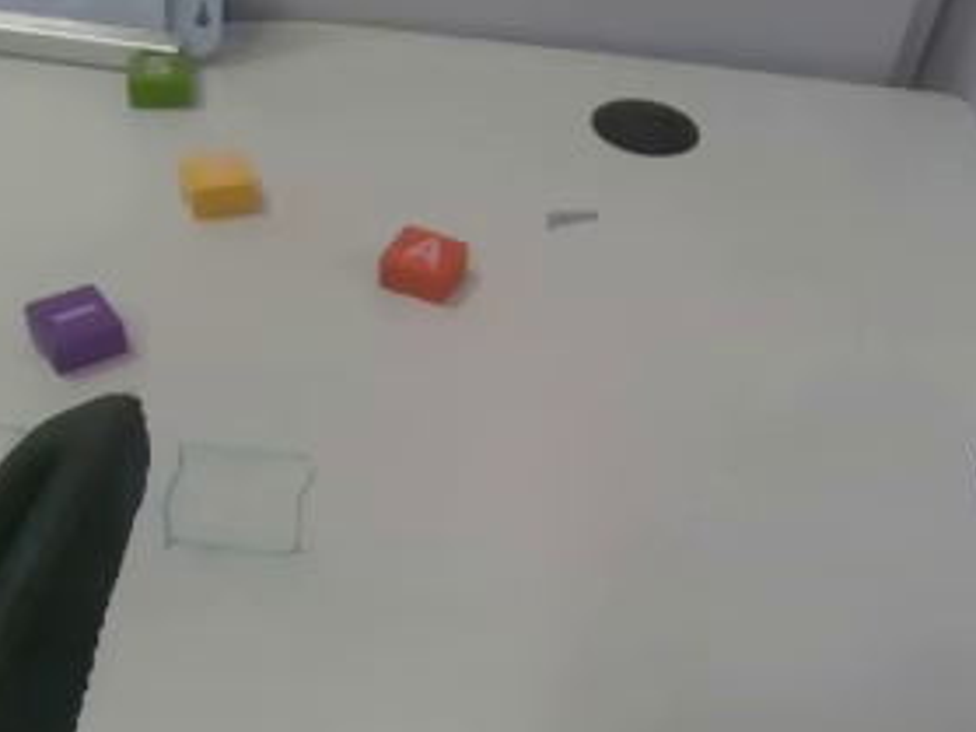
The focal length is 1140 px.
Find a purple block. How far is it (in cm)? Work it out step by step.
Position in the image: (78, 327)
Endpoints: (37, 341), (116, 315)
Apparent size = sqrt((116 - 37)^2 + (341 - 315)^2) = 83 px
Actual size: about 3.2 cm
Depth = focal length * actual size / apparent size = 1140 * 3.2 / 83 = 44.0 cm
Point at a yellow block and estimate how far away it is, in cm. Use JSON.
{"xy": [218, 169], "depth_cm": 52.3}
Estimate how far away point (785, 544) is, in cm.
41.8
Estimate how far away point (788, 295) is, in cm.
52.5
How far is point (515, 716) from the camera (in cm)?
35.7
